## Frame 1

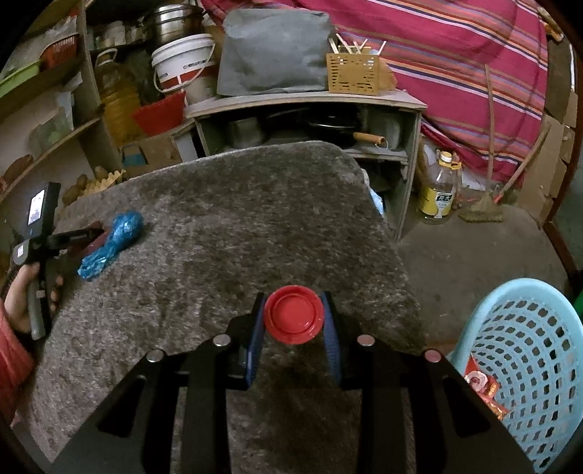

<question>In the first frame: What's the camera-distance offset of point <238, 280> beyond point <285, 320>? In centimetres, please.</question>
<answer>around 8.8 centimetres</answer>
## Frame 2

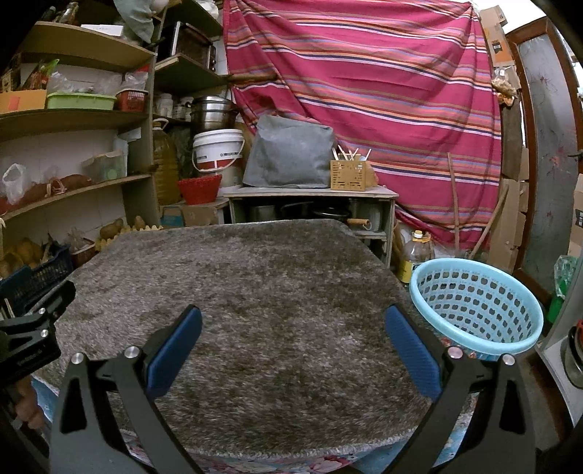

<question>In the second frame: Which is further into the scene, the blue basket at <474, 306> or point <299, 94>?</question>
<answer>point <299, 94></answer>
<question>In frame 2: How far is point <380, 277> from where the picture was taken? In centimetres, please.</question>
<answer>around 32.9 centimetres</answer>
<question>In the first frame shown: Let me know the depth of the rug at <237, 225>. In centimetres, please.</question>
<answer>around 24.7 centimetres</answer>
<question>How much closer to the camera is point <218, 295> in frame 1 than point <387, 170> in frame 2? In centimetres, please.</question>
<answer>101.3 centimetres</answer>
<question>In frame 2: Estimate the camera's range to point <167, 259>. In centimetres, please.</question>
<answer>around 44.3 centimetres</answer>
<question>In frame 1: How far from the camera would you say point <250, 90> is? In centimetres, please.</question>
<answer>around 71.6 centimetres</answer>
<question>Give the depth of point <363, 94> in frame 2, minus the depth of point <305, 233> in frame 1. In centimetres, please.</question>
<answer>84.9 centimetres</answer>
